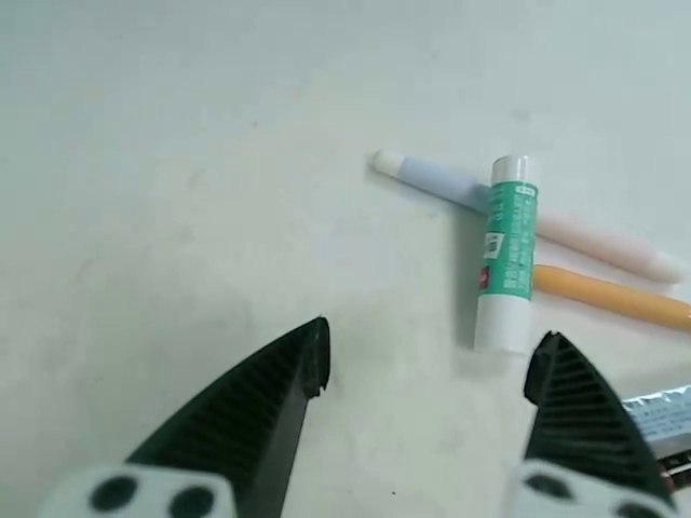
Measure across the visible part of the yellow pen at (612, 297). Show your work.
Actual size ≈ 1.2 cm
Edges: (609, 310), (616, 284)
Size in the image = √((616 − 609)² + (310 − 284)²) = 27 px
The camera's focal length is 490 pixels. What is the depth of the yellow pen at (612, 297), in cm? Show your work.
Depth = focal length × actual size / size in the image = 490 × 1.2 / 27 = 21.8 cm
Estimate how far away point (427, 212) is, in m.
0.236
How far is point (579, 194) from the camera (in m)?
0.241
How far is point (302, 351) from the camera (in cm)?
12.1
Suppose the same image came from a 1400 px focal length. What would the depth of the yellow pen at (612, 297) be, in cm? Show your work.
Depth = focal length × actual size / size in the image = 1400 × 1.2 / 27 = 62.2 cm
